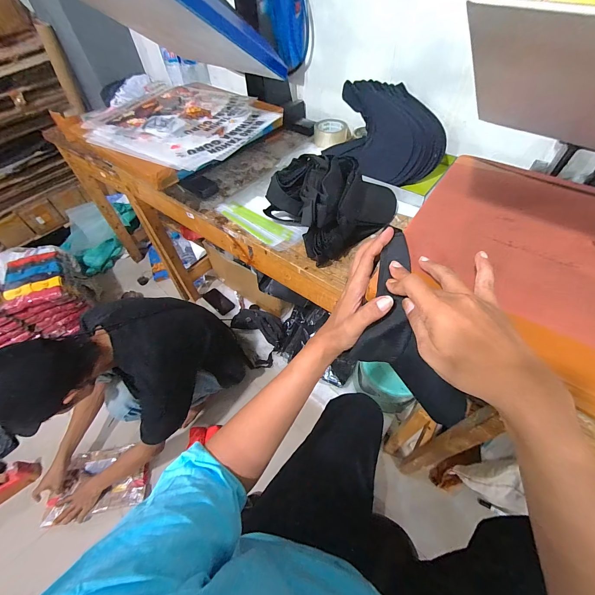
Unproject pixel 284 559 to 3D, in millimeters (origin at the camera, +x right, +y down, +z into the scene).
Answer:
(-18, 351, 383)

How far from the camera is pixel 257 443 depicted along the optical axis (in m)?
0.38

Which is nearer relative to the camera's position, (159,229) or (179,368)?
(179,368)

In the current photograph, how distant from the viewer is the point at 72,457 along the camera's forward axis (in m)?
0.94

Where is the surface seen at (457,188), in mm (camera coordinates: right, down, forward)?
(262, -179, 469)

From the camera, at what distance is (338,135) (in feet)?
2.78

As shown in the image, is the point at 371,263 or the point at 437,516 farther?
the point at 437,516

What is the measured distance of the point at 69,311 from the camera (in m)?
1.15

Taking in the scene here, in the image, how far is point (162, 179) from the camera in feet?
1.83

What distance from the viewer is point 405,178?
719 mm

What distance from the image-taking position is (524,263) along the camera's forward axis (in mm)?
376

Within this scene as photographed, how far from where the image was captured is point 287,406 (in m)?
0.40

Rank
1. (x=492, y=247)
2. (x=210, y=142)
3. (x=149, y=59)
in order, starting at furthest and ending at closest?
1. (x=149, y=59)
2. (x=210, y=142)
3. (x=492, y=247)

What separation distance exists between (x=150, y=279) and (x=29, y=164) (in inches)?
30.03

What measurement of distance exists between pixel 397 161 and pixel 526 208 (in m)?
0.33

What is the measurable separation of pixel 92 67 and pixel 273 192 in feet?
3.97

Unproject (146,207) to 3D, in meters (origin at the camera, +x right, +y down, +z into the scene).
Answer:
(-0.528, -0.314, 1.000)

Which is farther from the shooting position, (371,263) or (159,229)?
(159,229)

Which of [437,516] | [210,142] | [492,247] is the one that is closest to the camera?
[492,247]

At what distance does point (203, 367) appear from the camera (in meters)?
0.92

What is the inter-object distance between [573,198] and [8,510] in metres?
1.67

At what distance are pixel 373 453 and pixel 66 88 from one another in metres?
1.87

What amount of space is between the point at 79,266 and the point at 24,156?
1.801ft
